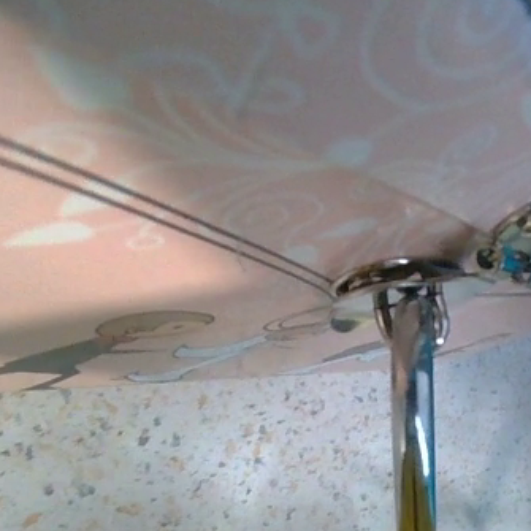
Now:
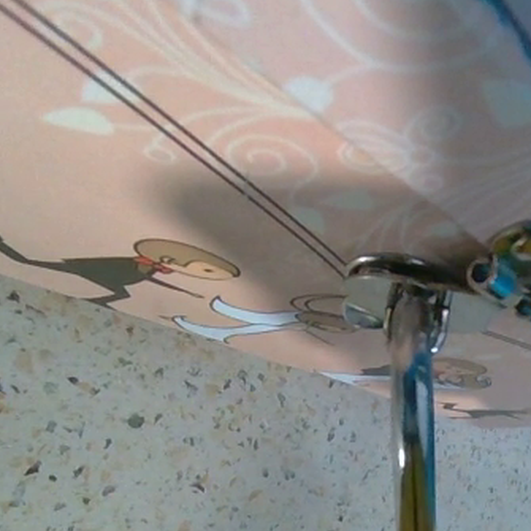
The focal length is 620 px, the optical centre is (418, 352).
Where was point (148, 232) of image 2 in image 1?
moved
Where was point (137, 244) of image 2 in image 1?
moved
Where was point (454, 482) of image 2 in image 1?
[316, 490]
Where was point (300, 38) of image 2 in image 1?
moved
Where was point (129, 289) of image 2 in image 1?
moved
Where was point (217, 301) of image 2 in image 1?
moved
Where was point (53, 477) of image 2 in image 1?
out of view
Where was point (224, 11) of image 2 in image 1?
moved
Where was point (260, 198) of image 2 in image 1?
moved
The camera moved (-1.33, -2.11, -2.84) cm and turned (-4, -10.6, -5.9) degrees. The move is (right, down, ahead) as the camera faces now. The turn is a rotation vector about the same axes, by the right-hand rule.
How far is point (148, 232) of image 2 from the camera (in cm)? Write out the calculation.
Same point in image 1: it moved, so can't triangulate
Depth: about 7.7 cm
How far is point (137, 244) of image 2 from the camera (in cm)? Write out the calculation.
Same point in image 1: it moved, so can't triangulate
Depth: about 8.2 cm
